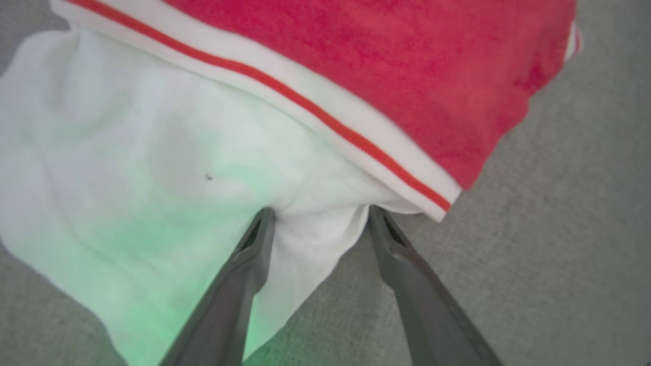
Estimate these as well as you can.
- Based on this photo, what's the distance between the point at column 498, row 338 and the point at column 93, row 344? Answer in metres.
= 0.166
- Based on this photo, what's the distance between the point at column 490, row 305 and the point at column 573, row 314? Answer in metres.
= 0.043
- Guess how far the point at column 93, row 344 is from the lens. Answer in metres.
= 0.098
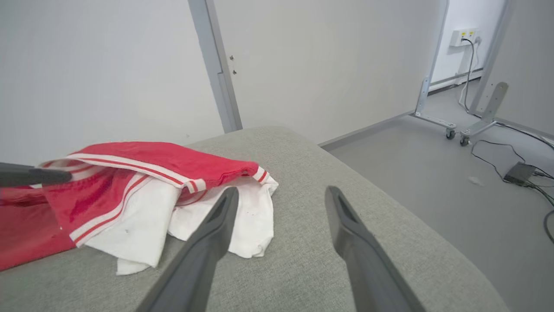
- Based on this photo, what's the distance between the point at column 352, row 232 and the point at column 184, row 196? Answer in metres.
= 0.233
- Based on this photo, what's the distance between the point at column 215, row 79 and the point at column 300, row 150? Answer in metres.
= 0.377
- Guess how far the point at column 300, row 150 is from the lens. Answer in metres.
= 0.357
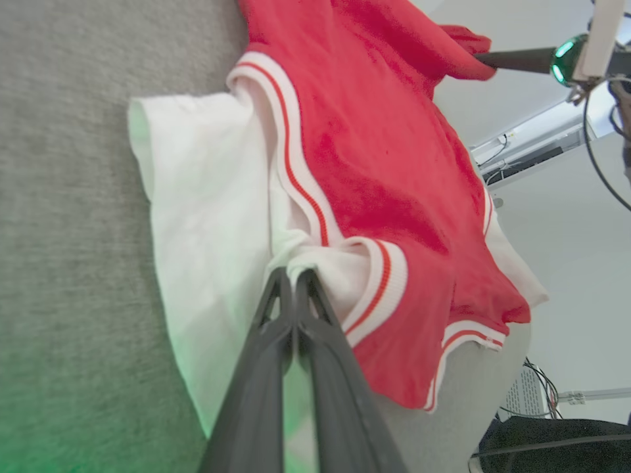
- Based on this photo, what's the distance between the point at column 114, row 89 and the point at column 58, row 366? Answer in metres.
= 0.085
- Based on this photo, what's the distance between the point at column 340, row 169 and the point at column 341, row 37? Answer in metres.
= 0.119
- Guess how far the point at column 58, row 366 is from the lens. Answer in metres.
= 0.076
